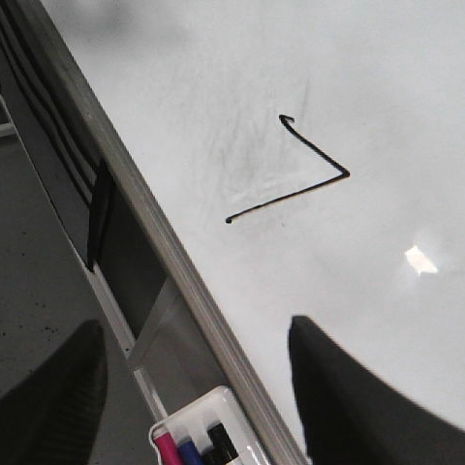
To line the gripper up with the marker at (162, 436), it should move 0.03 m to the left and 0.25 m down.
The approach-axis offset between the TCP and the marker at (162, 436) is 0.22 m.
